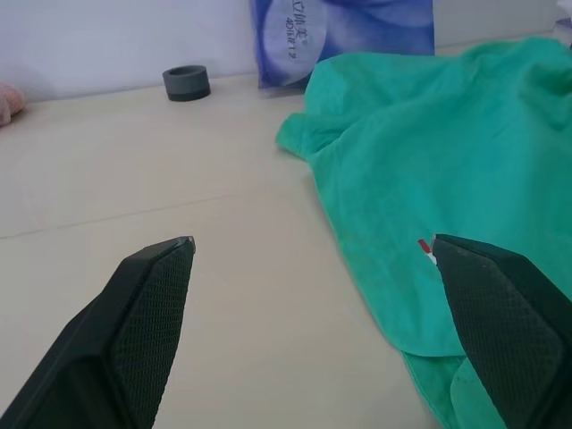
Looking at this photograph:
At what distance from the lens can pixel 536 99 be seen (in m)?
0.317

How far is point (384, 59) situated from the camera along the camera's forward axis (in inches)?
15.83

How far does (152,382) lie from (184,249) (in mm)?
36

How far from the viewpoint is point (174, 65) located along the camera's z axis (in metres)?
0.579

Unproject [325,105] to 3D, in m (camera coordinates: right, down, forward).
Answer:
(0.040, -0.114, 0.360)

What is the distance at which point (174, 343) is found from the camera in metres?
0.087

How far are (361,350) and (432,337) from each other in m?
0.038

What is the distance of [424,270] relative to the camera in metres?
0.205

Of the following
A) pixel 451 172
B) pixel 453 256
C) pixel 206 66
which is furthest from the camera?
pixel 206 66

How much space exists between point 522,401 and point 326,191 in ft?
0.679

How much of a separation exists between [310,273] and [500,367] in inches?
5.42

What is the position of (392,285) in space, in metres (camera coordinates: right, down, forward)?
(0.060, 0.039, 0.199)

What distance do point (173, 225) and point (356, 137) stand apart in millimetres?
164

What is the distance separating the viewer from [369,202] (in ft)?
0.822

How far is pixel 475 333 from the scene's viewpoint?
8.1 centimetres

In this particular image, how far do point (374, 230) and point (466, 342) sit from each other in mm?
150

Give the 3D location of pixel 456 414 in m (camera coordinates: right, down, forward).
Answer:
(0.069, 0.080, 0.141)

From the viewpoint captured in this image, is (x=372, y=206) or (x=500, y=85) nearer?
(x=372, y=206)

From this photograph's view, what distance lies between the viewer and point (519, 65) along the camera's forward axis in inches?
13.63

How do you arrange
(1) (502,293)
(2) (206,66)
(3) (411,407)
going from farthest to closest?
(2) (206,66) > (3) (411,407) > (1) (502,293)

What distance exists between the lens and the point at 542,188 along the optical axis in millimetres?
229

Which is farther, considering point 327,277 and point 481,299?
point 327,277

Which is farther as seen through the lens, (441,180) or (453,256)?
(441,180)
